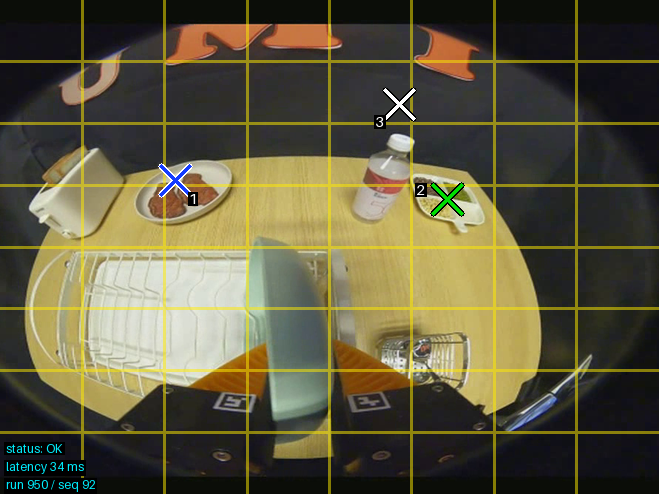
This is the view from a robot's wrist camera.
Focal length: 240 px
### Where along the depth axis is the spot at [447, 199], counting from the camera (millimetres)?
457 mm.

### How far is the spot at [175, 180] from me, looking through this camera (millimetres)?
399 mm.

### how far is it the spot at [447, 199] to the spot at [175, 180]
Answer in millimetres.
570 mm.

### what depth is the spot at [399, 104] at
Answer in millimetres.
451 mm.

